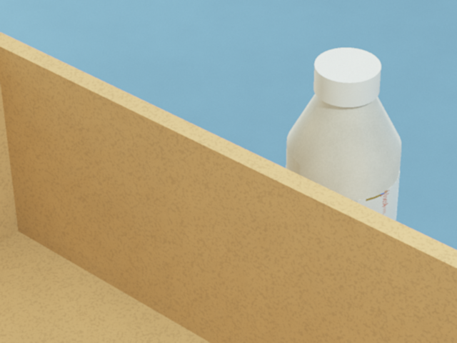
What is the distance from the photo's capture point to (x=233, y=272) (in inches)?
25.92

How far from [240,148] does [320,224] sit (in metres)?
0.05

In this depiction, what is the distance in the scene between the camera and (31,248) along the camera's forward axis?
758mm

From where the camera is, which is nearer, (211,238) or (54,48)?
(211,238)

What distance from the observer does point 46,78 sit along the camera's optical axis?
2.253 feet

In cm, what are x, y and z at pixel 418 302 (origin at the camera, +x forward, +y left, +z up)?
(58.4, -7.8, -5.4)

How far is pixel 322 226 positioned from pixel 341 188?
0.05 metres

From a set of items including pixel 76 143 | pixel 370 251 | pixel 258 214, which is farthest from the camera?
pixel 76 143

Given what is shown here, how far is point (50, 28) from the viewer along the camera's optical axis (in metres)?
0.95

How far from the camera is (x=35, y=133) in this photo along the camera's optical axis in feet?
2.35

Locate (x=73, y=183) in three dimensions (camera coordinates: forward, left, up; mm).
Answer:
(713, 77, -6)

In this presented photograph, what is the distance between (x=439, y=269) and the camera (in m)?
0.57

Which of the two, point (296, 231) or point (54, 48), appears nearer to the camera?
point (296, 231)

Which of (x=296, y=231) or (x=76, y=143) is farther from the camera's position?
(x=76, y=143)

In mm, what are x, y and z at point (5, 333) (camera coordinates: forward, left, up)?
(704, 110, -80)

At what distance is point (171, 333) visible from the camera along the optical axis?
0.70 metres

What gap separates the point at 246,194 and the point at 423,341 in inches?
3.95

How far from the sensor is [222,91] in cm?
88.7

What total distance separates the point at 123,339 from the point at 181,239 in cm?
6.4

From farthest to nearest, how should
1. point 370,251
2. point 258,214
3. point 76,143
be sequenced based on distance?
point 76,143 → point 258,214 → point 370,251

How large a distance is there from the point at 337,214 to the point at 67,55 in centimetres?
37.5

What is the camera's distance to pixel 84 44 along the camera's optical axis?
934mm

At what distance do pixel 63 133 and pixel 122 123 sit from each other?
0.05 meters
